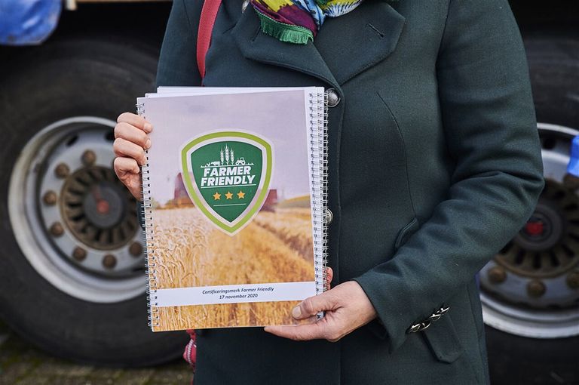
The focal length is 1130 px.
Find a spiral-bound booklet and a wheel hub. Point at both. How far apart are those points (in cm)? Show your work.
Spiral-bound booklet: pixel (234, 204), depth ~ 148.3 cm
Wheel hub: pixel (76, 213), depth ~ 296.9 cm
Gap across the image ~ 49.0 cm
Depth gap = 296.9 - 148.3 = 148.6 cm
Straight-line distance = sqrt(gap across the image**2 + depth gap**2) = sqrt(49.0**2 + 148.6**2) = 156.5 cm
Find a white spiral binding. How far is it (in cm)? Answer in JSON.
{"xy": [148, 237], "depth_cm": 150.6}
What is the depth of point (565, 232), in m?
2.639
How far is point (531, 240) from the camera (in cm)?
265.8
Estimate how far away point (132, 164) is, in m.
1.529
